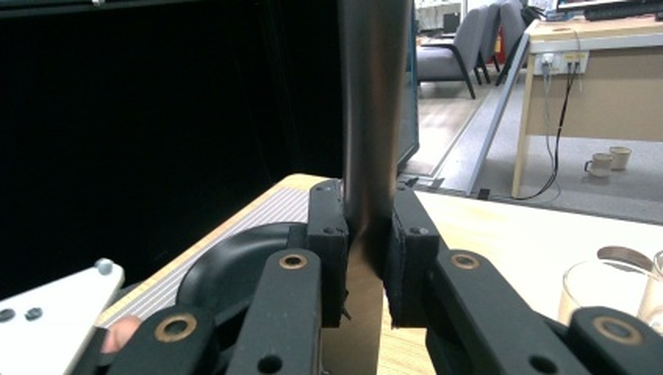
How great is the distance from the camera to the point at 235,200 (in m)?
1.514

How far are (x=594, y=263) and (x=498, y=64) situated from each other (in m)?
4.137

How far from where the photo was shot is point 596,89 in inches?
50.82

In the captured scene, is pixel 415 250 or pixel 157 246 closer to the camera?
pixel 415 250

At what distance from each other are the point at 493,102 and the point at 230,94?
2455mm

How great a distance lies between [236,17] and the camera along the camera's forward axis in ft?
4.422

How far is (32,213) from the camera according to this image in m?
0.896

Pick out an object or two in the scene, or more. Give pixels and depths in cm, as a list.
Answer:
- steel knife (371, 94): 6.7 cm

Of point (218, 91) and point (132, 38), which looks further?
point (218, 91)

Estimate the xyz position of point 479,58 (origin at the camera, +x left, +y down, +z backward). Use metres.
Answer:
(-1.497, -1.293, -3.397)

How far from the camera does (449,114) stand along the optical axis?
9.377 feet

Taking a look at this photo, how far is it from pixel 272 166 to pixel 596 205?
150.5 cm

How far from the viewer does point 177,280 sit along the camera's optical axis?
47.2 centimetres

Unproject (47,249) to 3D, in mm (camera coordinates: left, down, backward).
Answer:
(786, 173, -938)

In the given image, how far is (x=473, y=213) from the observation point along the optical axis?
0.507 metres

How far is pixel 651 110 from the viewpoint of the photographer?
1.241 meters

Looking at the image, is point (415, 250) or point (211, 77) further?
point (211, 77)

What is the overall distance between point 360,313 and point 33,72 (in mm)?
1112
